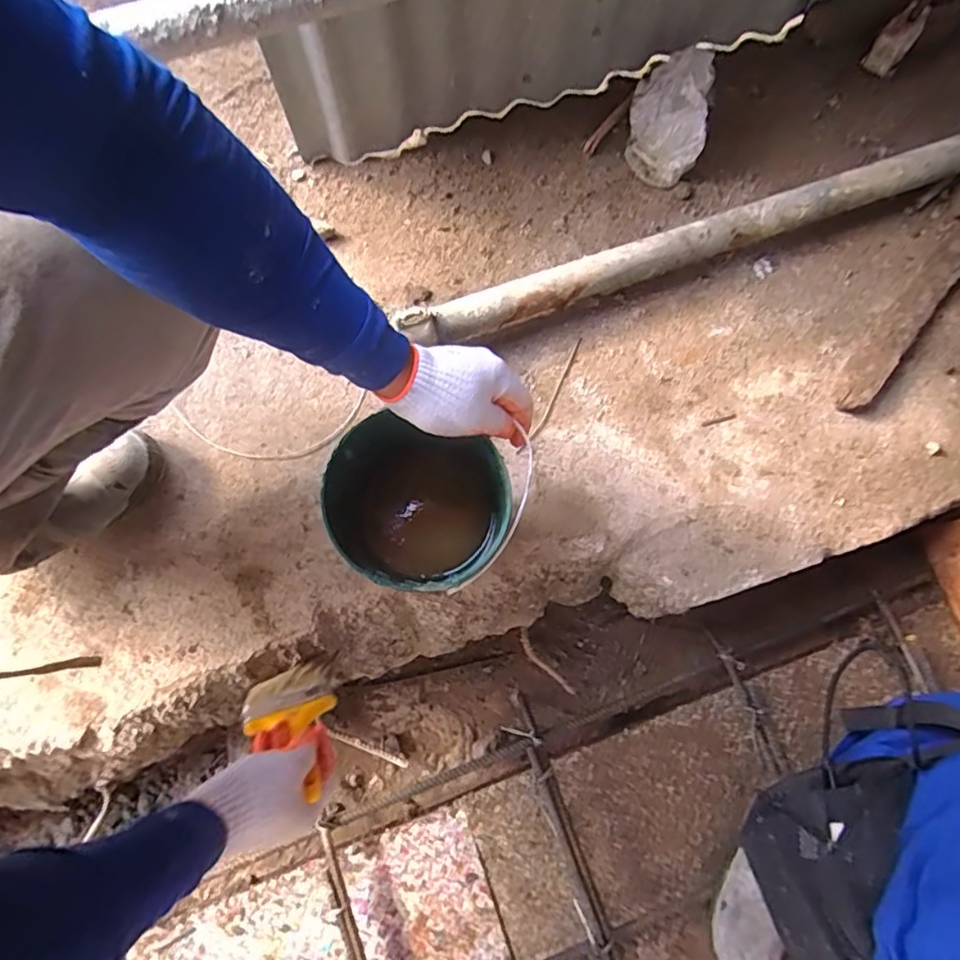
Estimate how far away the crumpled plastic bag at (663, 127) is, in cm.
80.3
